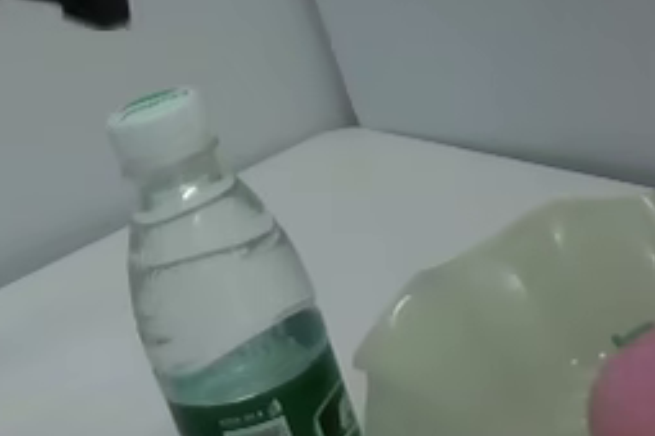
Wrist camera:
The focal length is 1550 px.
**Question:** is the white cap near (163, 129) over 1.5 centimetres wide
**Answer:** Yes

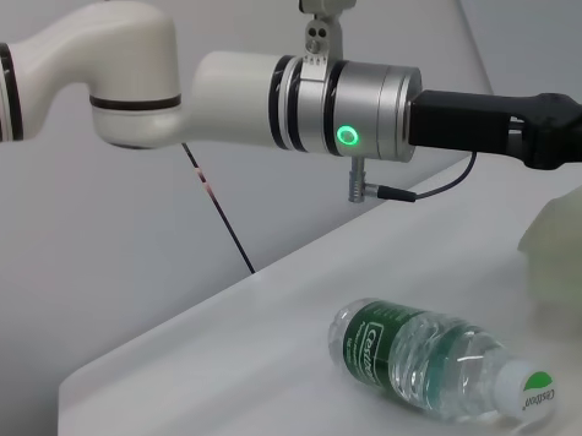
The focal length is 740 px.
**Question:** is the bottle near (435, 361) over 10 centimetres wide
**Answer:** No

